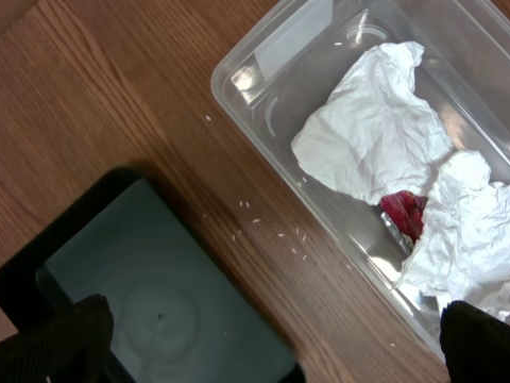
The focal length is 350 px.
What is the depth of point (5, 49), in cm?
37.0
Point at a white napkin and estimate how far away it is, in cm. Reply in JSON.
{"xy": [373, 147], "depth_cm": 30.5}
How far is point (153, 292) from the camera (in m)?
0.354
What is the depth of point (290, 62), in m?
0.326
